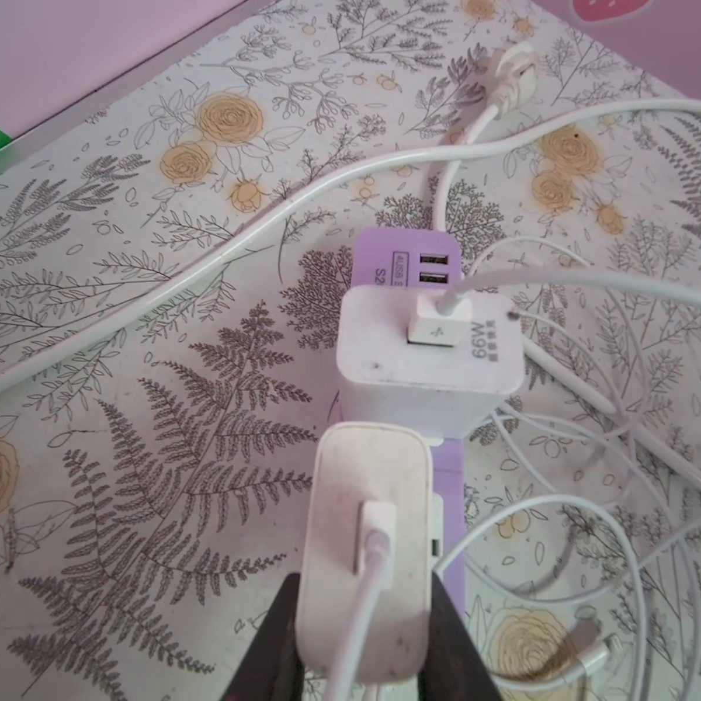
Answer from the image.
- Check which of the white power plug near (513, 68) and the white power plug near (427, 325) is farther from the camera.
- The white power plug near (513, 68).
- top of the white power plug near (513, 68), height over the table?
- 3.1 cm.
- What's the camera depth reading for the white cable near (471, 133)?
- 23.2 cm.
